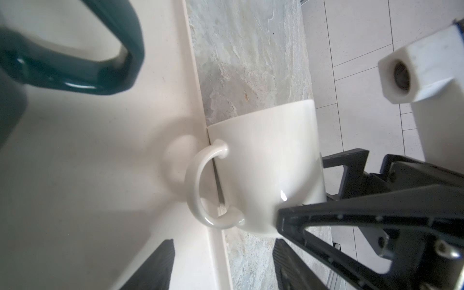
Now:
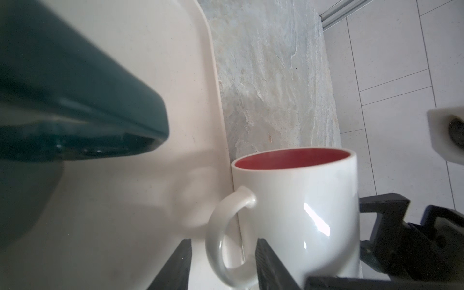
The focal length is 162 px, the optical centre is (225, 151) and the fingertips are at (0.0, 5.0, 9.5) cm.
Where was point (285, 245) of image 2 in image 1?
[256, 183]
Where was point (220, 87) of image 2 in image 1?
[191, 31]
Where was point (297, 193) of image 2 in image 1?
[265, 132]
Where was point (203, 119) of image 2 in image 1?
[174, 61]
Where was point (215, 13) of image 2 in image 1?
out of view
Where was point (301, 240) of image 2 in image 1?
[270, 177]
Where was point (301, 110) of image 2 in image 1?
[277, 76]
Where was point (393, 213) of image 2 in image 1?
[356, 163]
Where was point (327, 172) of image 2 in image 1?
[289, 110]
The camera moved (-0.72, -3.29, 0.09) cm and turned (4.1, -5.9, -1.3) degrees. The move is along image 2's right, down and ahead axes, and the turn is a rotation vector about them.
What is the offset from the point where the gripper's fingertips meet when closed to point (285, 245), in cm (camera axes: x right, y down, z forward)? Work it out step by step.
Same point in image 1: (256, 183)
Lens distortion: small, but non-square pixels can throw off triangulation
Depth by eye ≈ 11.0 cm
Right of the camera ≈ 4.1 cm
Down from the camera ≈ 5.9 cm
Offset = (right, down, depth) − fingertips = (4.1, 5.9, 11.0) − (0.0, 5.0, 9.5) = (4.1, 0.9, 1.5) cm
Between the fingers? maybe
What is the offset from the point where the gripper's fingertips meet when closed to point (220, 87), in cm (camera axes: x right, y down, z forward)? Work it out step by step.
Same point in image 1: (191, 31)
Lens distortion: small, but non-square pixels can throw off triangulation
Depth by eye ≈ 15.1 cm
Right of the camera ≈ -0.5 cm
Down from the camera ≈ -5.7 cm
Offset = (right, down, depth) − fingertips = (-0.5, -5.7, 15.1) − (0.0, 5.0, 9.5) = (-0.5, -10.7, 5.6) cm
Between the fingers? no
